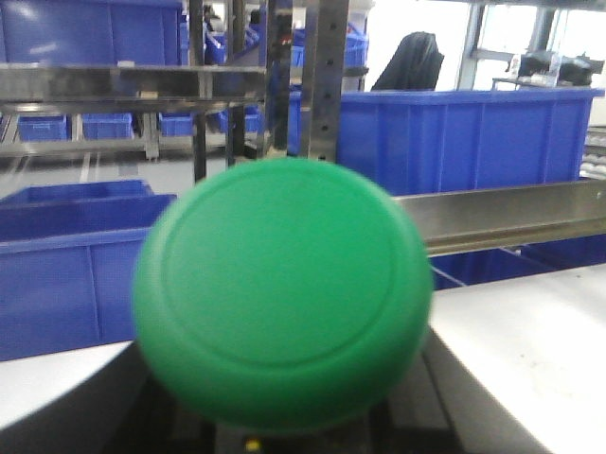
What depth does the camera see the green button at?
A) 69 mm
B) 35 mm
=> A
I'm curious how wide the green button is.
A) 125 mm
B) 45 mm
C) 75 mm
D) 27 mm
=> B
